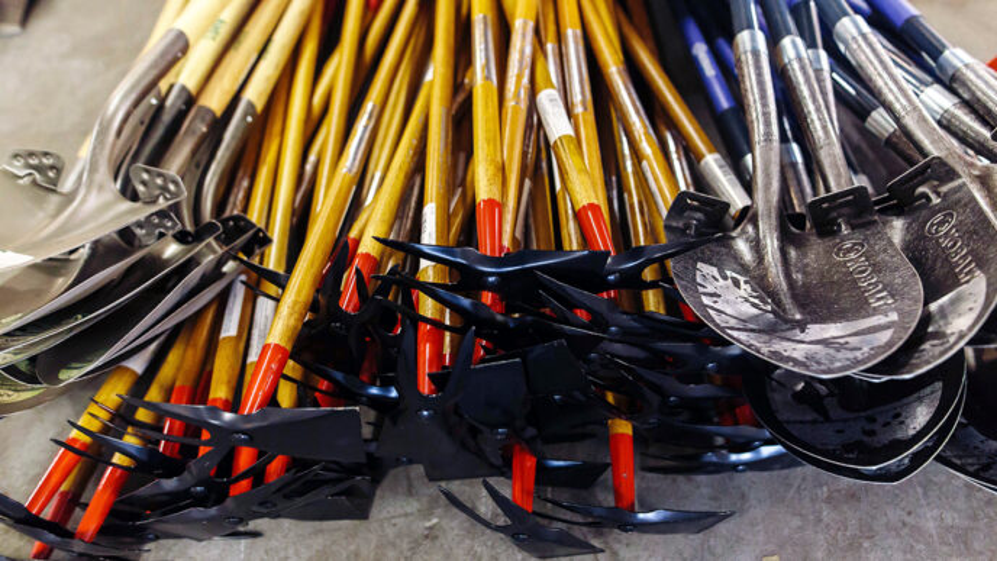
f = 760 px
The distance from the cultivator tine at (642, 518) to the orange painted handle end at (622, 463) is 0.058 m.
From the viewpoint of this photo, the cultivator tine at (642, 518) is 0.754 m away.
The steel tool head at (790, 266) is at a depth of 0.833 m.
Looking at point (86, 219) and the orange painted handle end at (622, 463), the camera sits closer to the orange painted handle end at (622, 463).
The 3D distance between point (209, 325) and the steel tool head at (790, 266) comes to 0.688 m.
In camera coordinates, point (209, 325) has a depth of 0.933 m.
